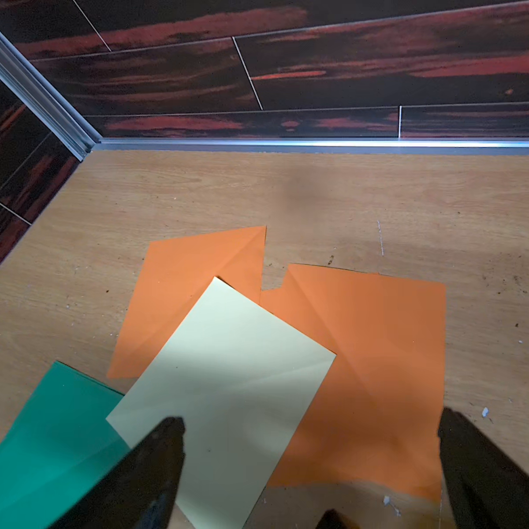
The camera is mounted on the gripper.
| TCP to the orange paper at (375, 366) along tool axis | 0.165 m |
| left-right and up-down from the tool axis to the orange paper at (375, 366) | right by 0.071 m, down by 0.136 m |
